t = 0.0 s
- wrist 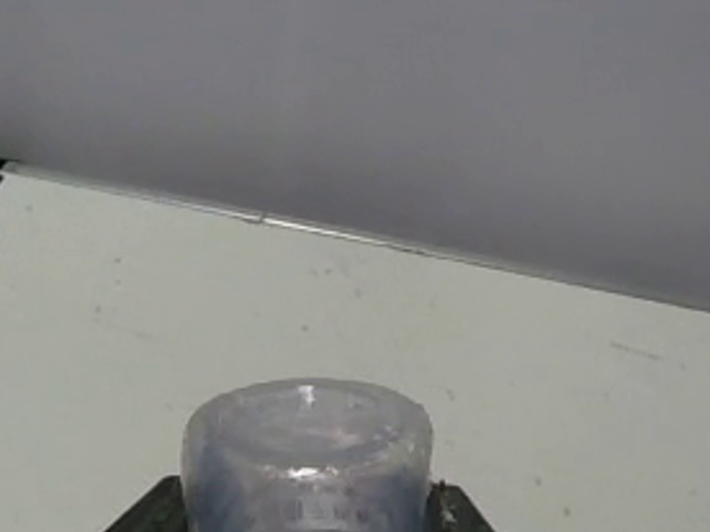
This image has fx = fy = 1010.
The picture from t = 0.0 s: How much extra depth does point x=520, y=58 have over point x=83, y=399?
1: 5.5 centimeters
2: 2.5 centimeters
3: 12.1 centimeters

3

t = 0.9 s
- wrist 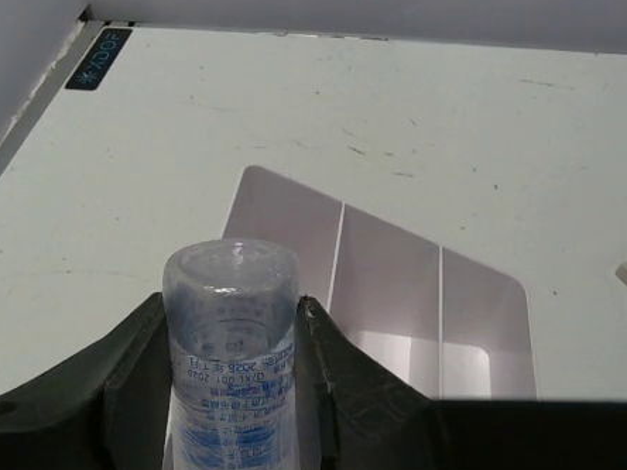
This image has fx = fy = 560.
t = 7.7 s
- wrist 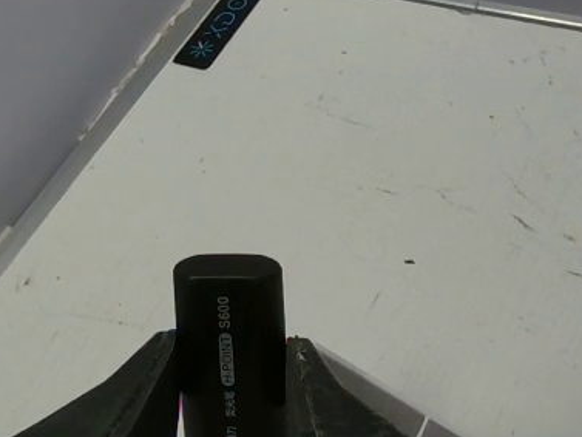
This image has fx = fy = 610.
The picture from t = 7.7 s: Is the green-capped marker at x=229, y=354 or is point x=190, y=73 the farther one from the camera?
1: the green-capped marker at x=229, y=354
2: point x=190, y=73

2

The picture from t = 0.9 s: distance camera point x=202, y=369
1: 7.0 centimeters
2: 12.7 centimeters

2

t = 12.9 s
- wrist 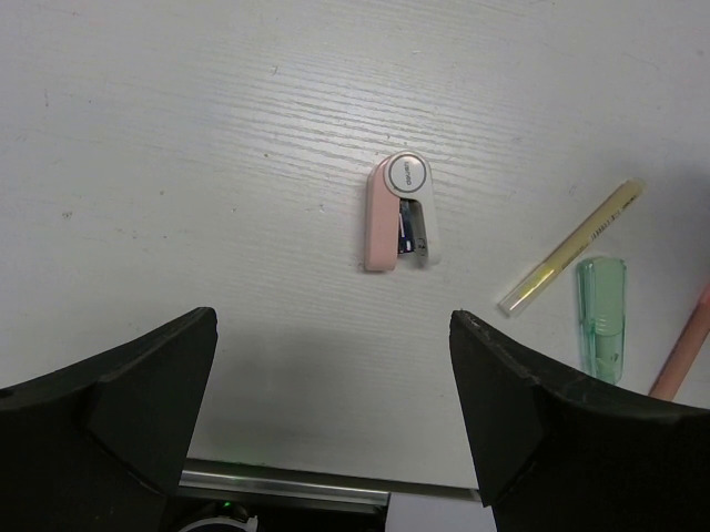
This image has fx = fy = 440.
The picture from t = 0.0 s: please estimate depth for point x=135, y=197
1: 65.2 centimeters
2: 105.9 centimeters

1

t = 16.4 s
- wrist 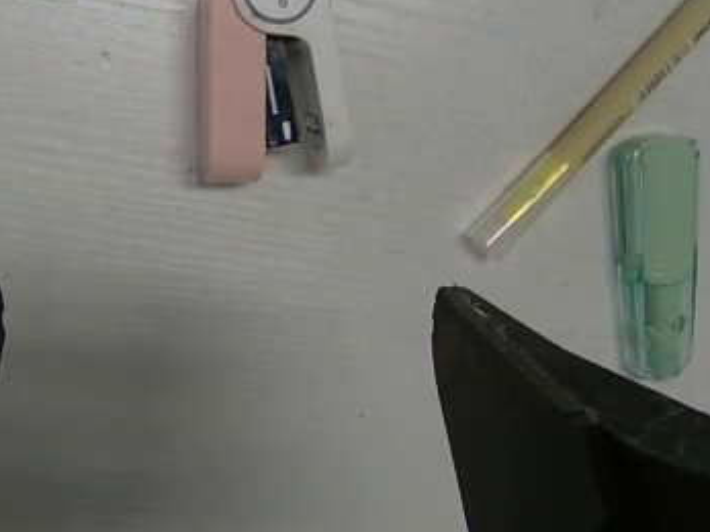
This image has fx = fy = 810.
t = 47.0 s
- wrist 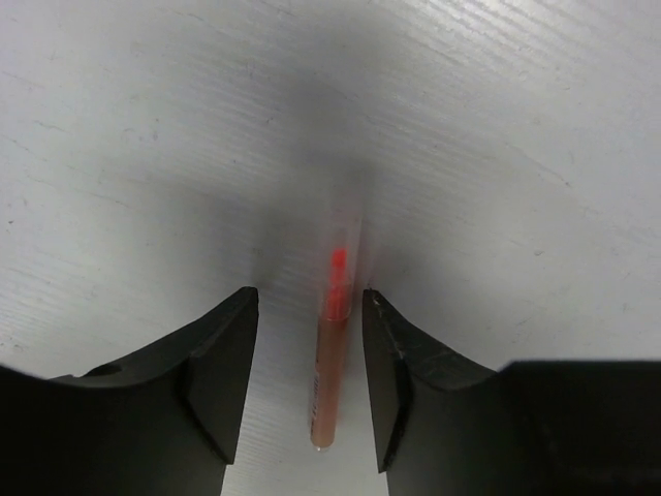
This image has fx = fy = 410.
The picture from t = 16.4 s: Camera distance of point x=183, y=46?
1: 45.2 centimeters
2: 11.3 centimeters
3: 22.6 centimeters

3

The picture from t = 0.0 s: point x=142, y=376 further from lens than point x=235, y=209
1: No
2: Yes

1

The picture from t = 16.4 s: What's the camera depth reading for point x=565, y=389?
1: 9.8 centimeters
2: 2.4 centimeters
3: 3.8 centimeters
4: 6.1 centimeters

1

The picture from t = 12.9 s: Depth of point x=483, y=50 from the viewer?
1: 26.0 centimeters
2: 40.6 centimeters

1

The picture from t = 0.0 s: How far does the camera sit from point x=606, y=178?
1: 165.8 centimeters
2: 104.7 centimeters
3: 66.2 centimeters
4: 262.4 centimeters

3

